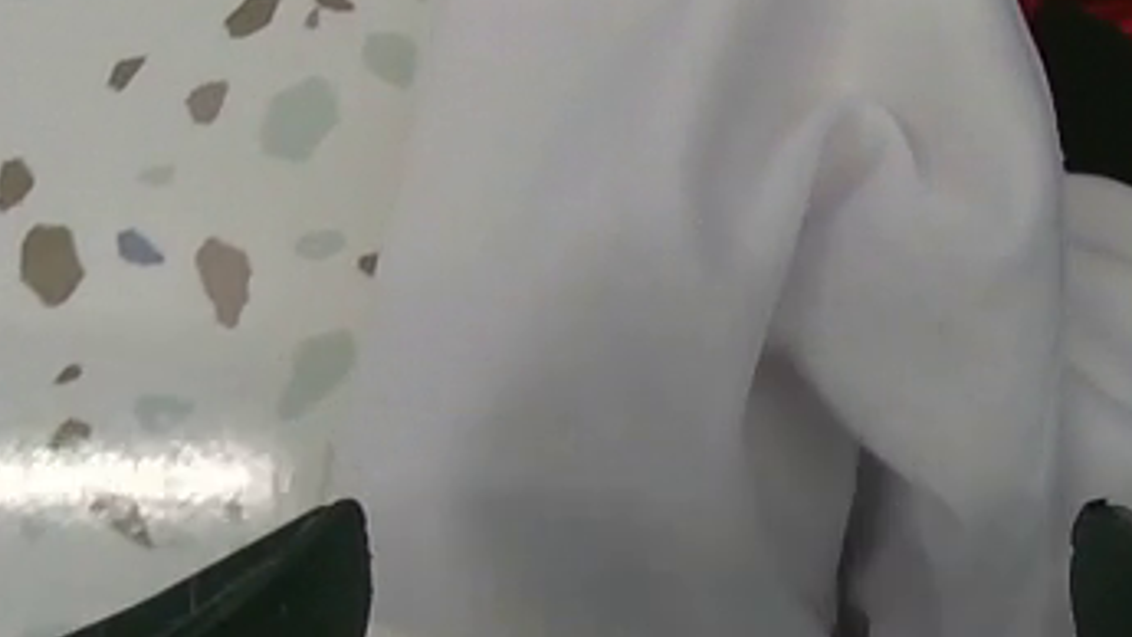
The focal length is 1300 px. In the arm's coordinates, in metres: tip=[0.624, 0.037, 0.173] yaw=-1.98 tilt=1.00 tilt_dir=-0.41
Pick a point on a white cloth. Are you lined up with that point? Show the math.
White cloth: pixel (736, 238)
Where the gripper would land, going straight down: (716, 538)
Offset right in the picture ≈ 0.002 m
Offset up in the picture ≈ 0.037 m
Picture right, in the arm's axes = (cos(yaw), sin(yaw)) = (cos(-1.98), sin(-1.98)) = (-0.398, -0.917)
Picture up, in the arm's axes = (-sin(yaw), cos(yaw)) = (0.917, -0.398)
Move = offset right × picture right + offset up × picture up = 0.002 × (-0.398, -0.917) + 0.037 × (0.917, -0.398) = (0.033, -0.017) m
Goal = tip + move = (0.624, 0.037) + (0.033, -0.017) = (0.657, 0.020) m
Length of the move = √(0.033² + (-0.017)²) = 0.037 m
Lined up (within 0.02 m)? 0.037 ≥ 0.02, so no
